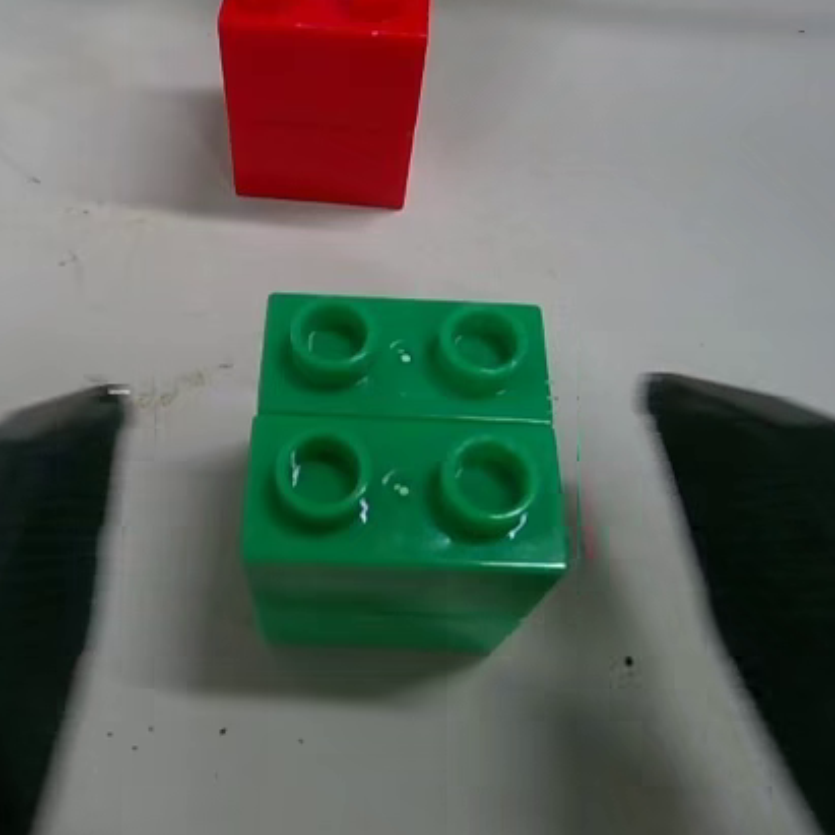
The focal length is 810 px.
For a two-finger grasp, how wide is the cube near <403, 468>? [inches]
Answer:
1.3
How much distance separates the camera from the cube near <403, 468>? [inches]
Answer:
3.2
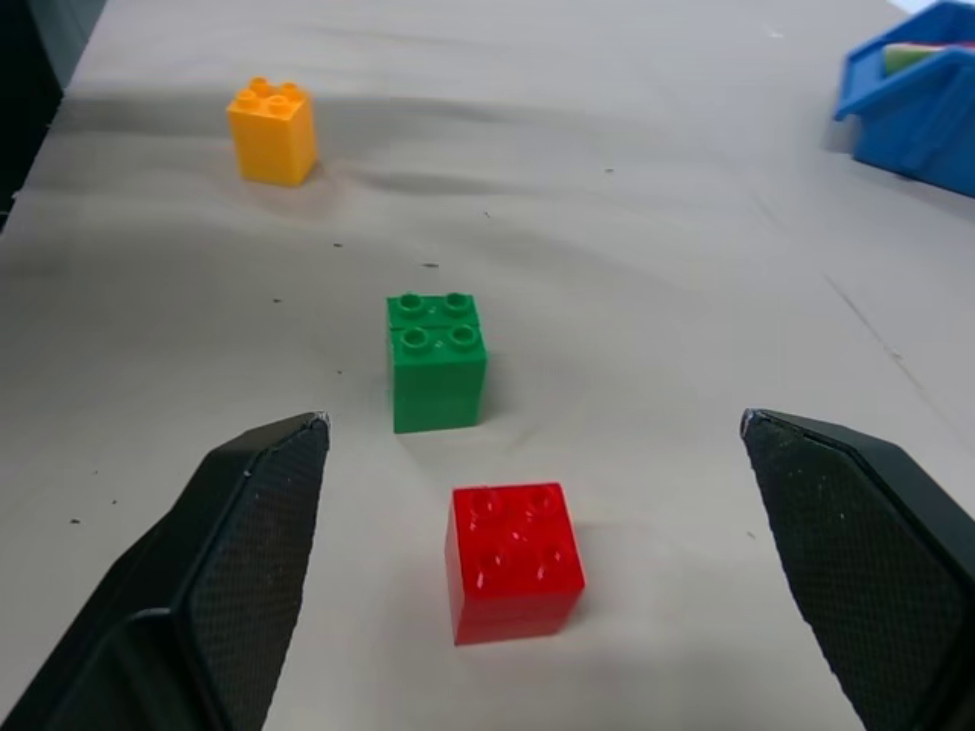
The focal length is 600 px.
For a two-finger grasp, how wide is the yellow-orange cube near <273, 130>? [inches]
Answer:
1.5
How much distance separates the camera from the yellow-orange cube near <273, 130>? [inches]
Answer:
10.5
